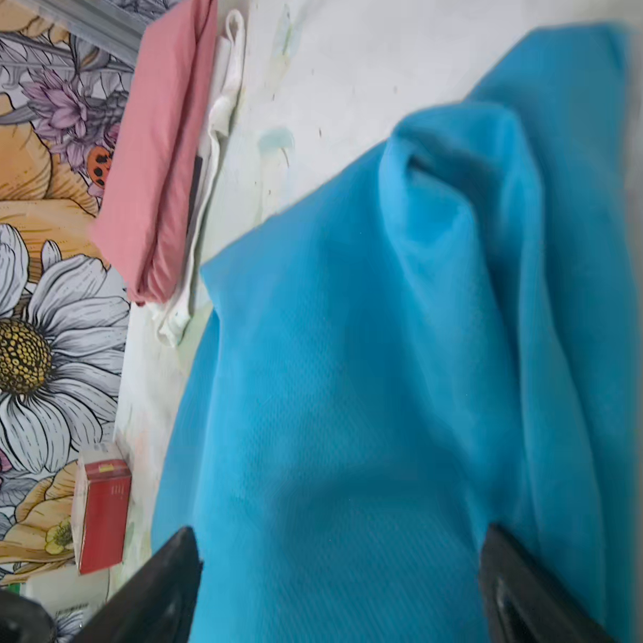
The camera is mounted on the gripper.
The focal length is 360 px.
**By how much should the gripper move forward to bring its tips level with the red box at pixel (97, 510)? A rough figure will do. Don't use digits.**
Twenty-two centimetres.

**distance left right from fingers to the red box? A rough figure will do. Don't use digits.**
Left by twenty-eight centimetres.

